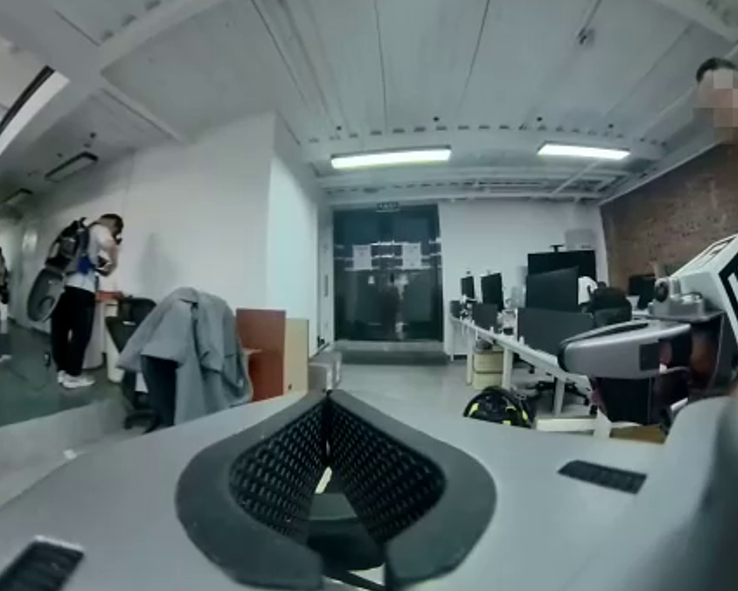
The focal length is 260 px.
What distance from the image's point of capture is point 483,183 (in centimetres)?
391.4

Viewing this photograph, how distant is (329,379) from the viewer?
9.102 feet

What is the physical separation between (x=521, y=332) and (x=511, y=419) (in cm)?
58.6

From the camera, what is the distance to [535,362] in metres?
1.471

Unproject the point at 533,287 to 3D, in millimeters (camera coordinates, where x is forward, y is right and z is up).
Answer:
(1792, 1186, 31)

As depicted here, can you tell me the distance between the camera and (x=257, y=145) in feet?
6.576

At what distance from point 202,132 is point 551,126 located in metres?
3.899

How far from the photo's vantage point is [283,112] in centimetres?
207.2

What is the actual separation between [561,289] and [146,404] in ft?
9.269

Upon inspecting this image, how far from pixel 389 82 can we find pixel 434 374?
3.512m

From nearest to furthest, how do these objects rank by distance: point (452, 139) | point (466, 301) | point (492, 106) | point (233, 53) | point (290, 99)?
point (233, 53)
point (290, 99)
point (492, 106)
point (452, 139)
point (466, 301)

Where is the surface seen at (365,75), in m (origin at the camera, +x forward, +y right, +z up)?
(1.719, 0.035, 1.781)

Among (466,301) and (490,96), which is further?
(466,301)

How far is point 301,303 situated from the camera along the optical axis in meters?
2.823

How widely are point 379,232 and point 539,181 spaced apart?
110.67 inches

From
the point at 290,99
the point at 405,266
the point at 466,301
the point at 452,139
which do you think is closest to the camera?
the point at 290,99

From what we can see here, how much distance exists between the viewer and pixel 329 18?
1.134 m

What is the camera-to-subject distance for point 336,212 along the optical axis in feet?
15.107

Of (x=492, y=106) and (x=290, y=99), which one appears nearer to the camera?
(x=290, y=99)

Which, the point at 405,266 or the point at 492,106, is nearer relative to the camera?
the point at 492,106

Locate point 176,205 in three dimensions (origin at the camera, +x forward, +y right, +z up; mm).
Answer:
(2069, -1895, 856)

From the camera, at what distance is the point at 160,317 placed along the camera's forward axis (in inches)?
23.17

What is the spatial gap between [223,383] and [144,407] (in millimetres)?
1381
